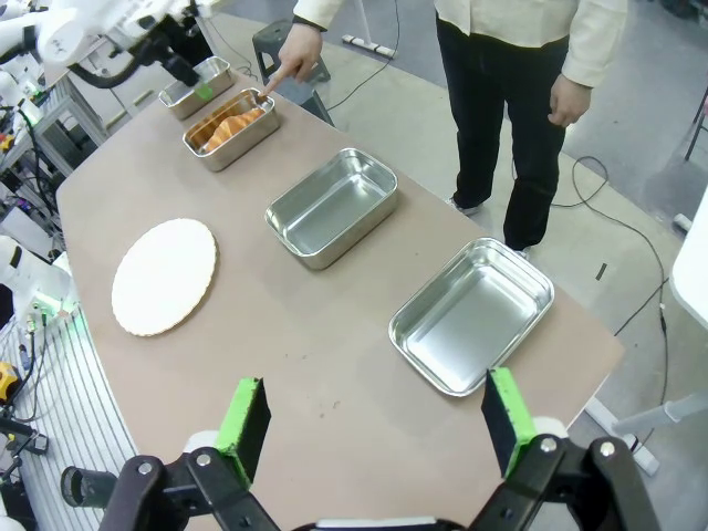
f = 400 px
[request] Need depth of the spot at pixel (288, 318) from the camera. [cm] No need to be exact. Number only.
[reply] 55
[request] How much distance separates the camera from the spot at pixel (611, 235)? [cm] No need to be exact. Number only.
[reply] 139
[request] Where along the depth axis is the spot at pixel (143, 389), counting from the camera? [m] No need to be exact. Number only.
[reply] 0.54
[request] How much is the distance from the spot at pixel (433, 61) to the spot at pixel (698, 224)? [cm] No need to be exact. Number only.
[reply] 210
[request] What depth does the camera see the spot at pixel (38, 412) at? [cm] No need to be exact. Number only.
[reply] 73
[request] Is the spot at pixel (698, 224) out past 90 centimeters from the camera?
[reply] no
